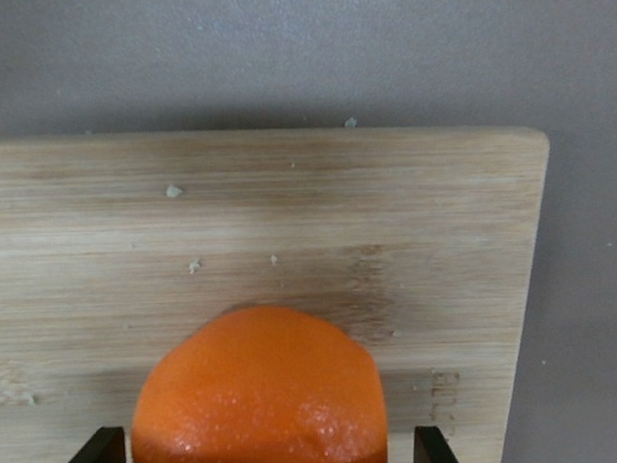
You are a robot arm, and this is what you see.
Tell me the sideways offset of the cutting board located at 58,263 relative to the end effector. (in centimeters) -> Left: 6.6cm.
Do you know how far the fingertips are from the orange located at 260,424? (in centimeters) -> 5.4cm.
